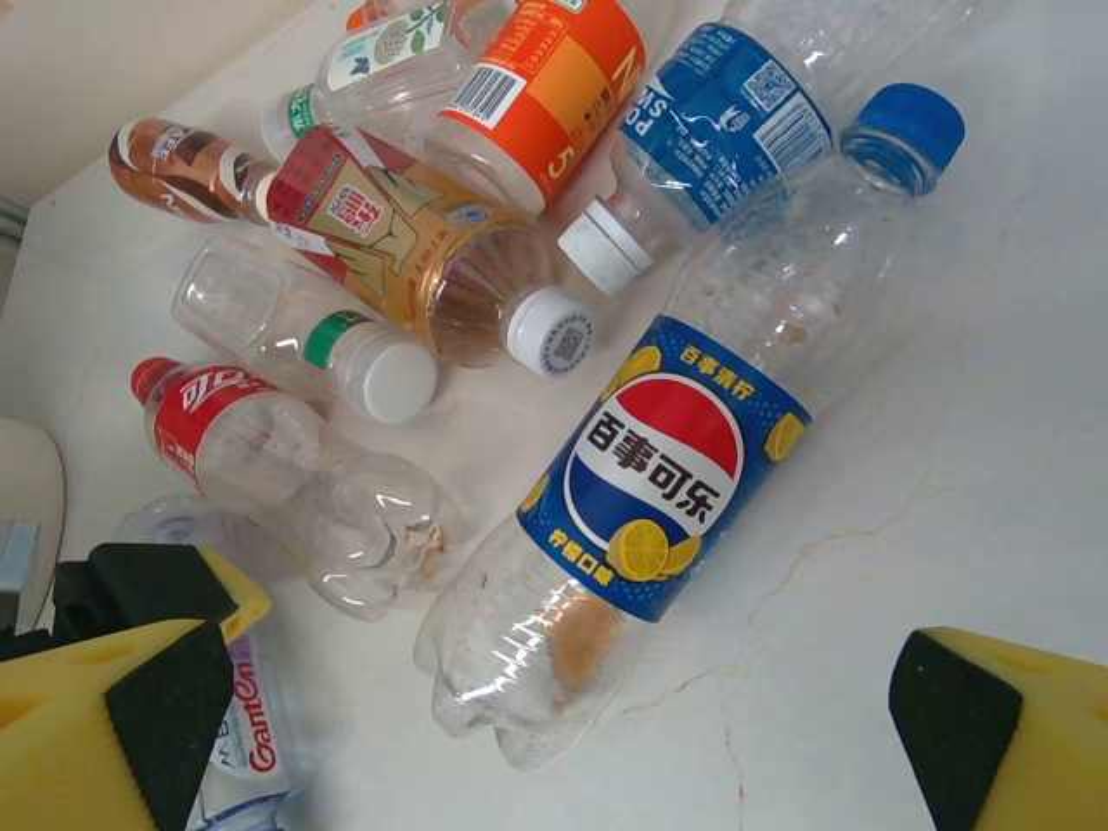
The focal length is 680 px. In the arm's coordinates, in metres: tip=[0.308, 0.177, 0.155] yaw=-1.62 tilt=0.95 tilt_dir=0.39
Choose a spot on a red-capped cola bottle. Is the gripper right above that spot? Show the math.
Red-capped cola bottle: at (260, 459)
Where the gripper would land: (791, 665)
Gap right in the picture ≈ -0.204 m
Gap up in the picture ≈ 0.082 m
Picture right, in the arm's axes = (cos(yaw), sin(yaw)) = (cos(-1.62), sin(-1.62)) = (-0.049, -0.999)
Picture up, in the arm's axes = (-sin(yaw), cos(yaw)) = (0.999, -0.049)
Move = gap right · picture right + gap up · picture up = -0.204 · (-0.049, -0.999) + 0.082 · (0.999, -0.049) = (0.092, 0.200) m
Goal = tip + move = (0.308, 0.177) + (0.092, 0.200) = (0.400, 0.377) m
Length of the move = √(0.092² + 0.200²) = 0.220 m
Lined up (within 0.02 m)? 0.220 ≥ 0.02, so no
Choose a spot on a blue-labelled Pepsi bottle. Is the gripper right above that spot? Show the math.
Blue-labelled Pepsi bottle: at (667, 468)
Where the gripper would land: (791, 665)
Gap right in the picture ≈ -0.016 m
Gap up in the picture ≈ 0.051 m
Picture right, in the arm's axes = (cos(yaw), sin(yaw)) = (cos(-1.62), sin(-1.62)) = (-0.049, -0.999)
Picture up, in the arm's axes = (-sin(yaw), cos(yaw)) = (0.999, -0.049)
Move = gap right · picture right + gap up · picture up = -0.016 · (-0.049, -0.999) + 0.051 · (0.999, -0.049) = (0.052, 0.013) m
Goal = tip + move = (0.308, 0.177) + (0.052, 0.013) = (0.360, 0.190) m
Length of the move = √(0.052² + 0.013²) = 0.054 m
Lined up (within 0.02 m)? 0.054 ≥ 0.02, so no
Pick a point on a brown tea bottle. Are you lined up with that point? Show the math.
Brown tea bottle: at (416, 260)
Where the gripper would land: (791, 665)
Gap right in the picture ≈ -0.106 m
Gap up in the picture ≈ 0.142 m
Picture right, in the arm's axes = (cos(yaw), sin(yaw)) = (cos(-1.62), sin(-1.62)) = (-0.049, -0.999)
Picture up, in the arm's axes = (-sin(yaw), cos(yaw)) = (0.999, -0.049)
Move = gap right · picture right + gap up · picture up = -0.106 · (-0.049, -0.999) + 0.142 · (0.999, -0.049) = (0.147, 0.099) m
Goal = tip + move = (0.308, 0.177) + (0.147, 0.099) = (0.455, 0.276) m
Length of the move = √(0.147² + 0.099²) = 0.177 m
Lined up (within 0.02 m)? 0.177 ≥ 0.02, so no
